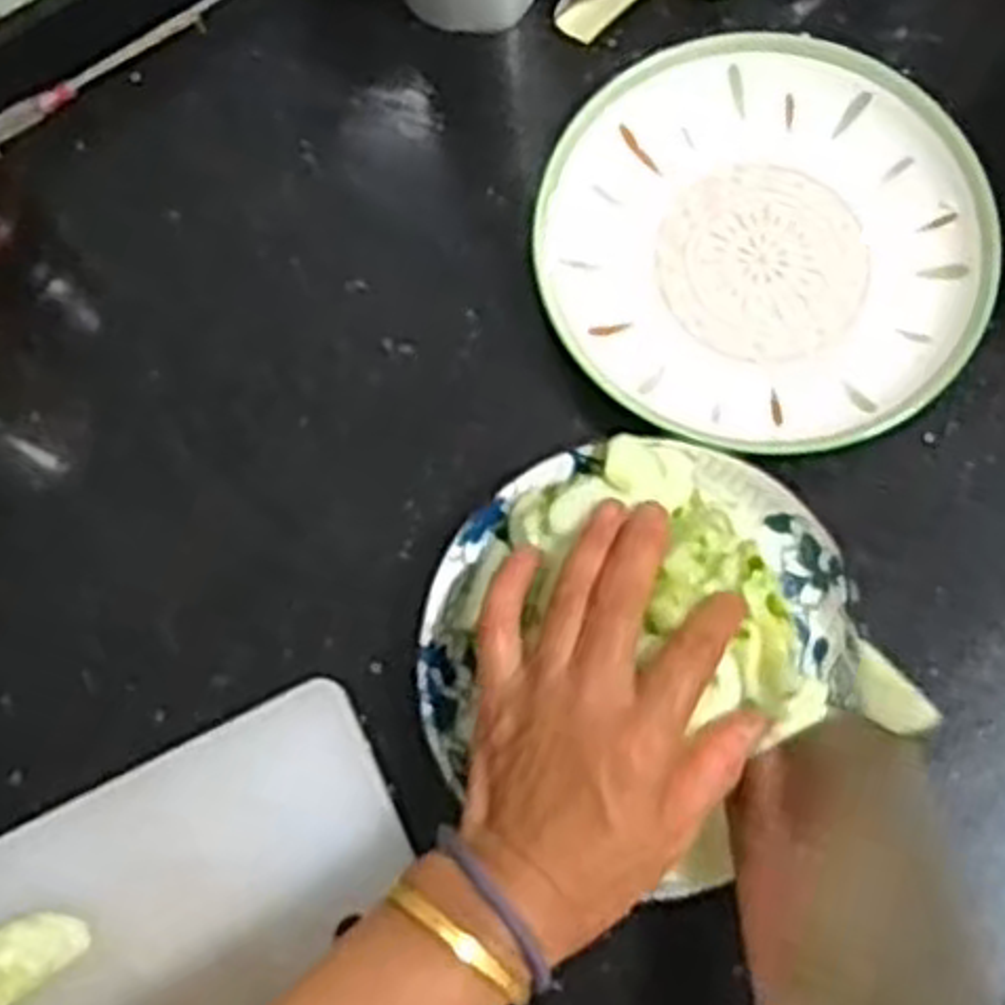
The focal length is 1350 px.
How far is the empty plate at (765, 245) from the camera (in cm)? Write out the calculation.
Edge pixels: (529, 245), (1001, 245)
Actual size ≈ 21.5 cm
Size in the image = 1001 − 529 = 472 px
Distance from the camera = focal length × actual size ÷ size in the image = 1350 × 21.5 ÷ 472 = 61.5 cm
